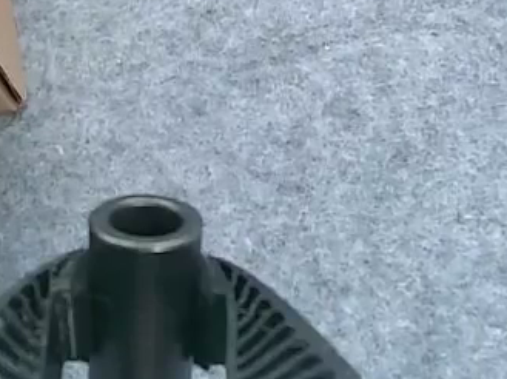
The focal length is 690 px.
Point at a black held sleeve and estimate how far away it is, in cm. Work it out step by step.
Location: (141, 316)
Opposite edges: (92, 314), (197, 303)
Span in the image = sqrt((197 - 92)^2 + (314 - 303)^2) = 106 px
Real span: about 1.7 cm
Distance = focal length * real span / span in the image = 690 * 1.7 / 106 = 11.1 cm
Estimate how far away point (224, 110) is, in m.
0.198
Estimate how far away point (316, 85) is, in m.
0.199
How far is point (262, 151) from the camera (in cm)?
19.3
